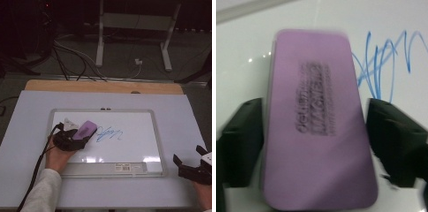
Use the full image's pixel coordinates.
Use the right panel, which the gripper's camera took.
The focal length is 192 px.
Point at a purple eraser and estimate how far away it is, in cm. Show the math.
Position in the image: (315, 128)
Opposite edges: (267, 120), (362, 120)
Size in the image = 362 − 267 = 95 px
Real size ≈ 4.6 cm
Depth = focal length × real size / size in the image = 192 × 4.6 / 95 = 9.3 cm
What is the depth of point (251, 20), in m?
0.18
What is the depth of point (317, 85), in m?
0.10
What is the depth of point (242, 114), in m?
0.08
